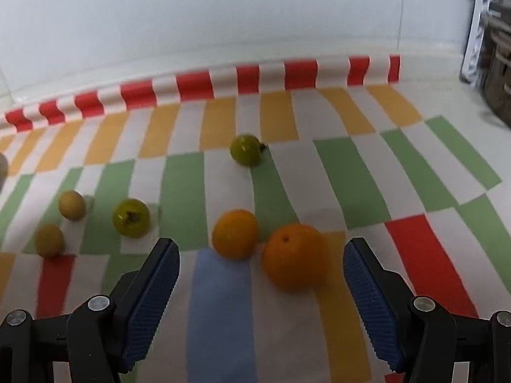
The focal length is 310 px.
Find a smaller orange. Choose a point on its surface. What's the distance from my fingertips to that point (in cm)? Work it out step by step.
Where the fingertips would meet: pixel (263, 244), depth ≈ 12.9 cm
Smaller orange: pixel (235, 233), depth ≈ 19.2 cm
Forward = object depth - fingertip depth = 19.2 - 12.9 = 6.3 cm
Right of the fingertips ≈ -1.7 cm
Down from the fingertips ≈ 1.1 cm
Straight-line distance = √(forward² + right² + down²) = √(6.3² + (-1.7)² + 1.1²) = 6.6 cm
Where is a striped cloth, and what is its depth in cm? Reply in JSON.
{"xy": [249, 372], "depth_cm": 14.1}
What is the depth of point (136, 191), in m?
0.26
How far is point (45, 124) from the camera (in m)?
0.37
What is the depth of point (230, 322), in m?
0.17
